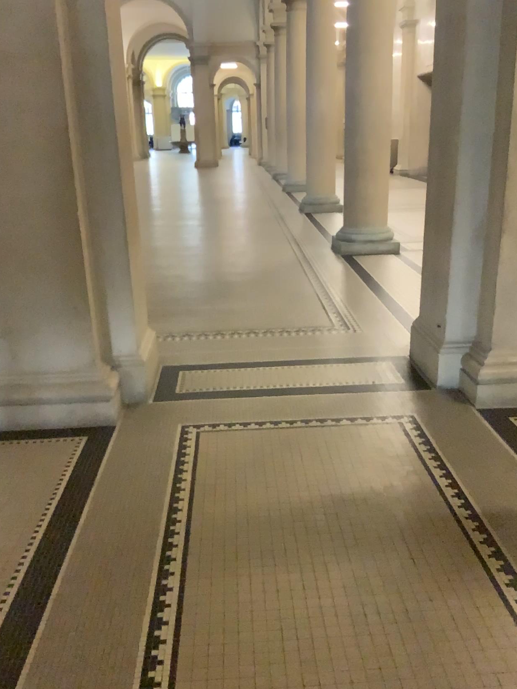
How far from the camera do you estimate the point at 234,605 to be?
2.12 metres

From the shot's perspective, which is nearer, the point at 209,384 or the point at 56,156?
the point at 56,156

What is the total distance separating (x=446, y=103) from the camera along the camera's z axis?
3.67 meters

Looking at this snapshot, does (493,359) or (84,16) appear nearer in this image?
(84,16)

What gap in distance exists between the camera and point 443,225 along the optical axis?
3.82 meters

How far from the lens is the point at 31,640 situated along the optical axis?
200cm

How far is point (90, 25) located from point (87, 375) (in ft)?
5.69

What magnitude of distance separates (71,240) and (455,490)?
85.5 inches

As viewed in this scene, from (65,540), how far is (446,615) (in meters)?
1.38

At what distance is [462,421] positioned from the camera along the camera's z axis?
132 inches

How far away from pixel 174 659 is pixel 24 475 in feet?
4.52

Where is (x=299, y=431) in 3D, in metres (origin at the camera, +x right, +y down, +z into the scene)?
(0.21, 0.44, 3.35)

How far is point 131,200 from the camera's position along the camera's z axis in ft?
12.5

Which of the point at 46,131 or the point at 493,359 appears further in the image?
the point at 493,359

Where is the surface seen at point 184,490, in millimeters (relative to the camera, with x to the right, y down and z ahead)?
(-314, 619, 2817)

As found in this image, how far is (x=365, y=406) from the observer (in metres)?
3.60

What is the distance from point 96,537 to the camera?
2504mm

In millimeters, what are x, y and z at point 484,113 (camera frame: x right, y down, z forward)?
(1140, -1171, 3361)

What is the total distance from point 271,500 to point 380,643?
2.87ft

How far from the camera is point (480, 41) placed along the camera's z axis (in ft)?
10.8

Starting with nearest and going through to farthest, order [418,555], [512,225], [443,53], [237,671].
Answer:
1. [237,671]
2. [418,555]
3. [512,225]
4. [443,53]

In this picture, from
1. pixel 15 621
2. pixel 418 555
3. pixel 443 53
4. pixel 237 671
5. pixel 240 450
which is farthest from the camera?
pixel 443 53

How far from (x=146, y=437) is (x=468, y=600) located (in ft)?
5.82
